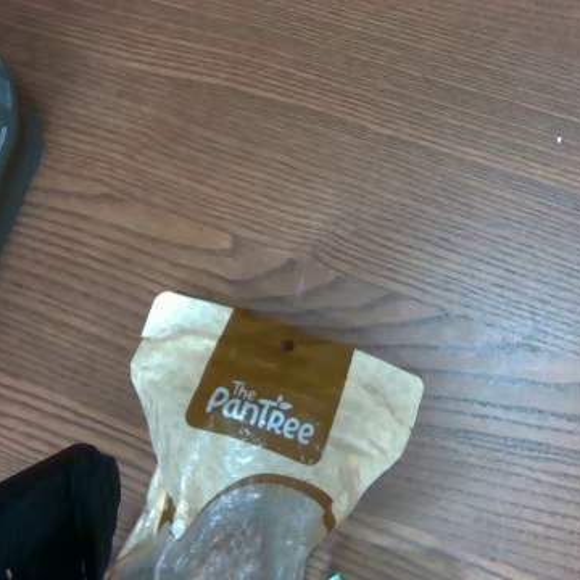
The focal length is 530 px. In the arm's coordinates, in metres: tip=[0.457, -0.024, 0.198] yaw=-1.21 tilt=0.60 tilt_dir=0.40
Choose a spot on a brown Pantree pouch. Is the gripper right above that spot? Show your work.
Brown Pantree pouch: pixel (281, 411)
Where the gripper would land: (366, 407)
Offset right in the picture ≈ -0.041 m
Offset up in the picture ≈ -0.001 m
Picture right, in the arm's axes = (cos(yaw), sin(yaw)) = (cos(-1.21), sin(-1.21)) = (0.353, -0.936)
Picture up, in the arm's axes = (-sin(yaw), cos(yaw)) = (0.936, 0.353)
Move = offset right × picture right + offset up × picture up = -0.041 × (0.353, -0.936) + (-0.001) × (0.936, 0.353) = (-0.015, 0.038) m
New position = tip + move = (0.457, -0.024) + (-0.015, 0.038) = (0.442, 0.014) m
Distance to move = √((-0.015)² + 0.038²) = 0.041 m
Lined up (within 0.02 m)? 0.041 ≥ 0.02, so no
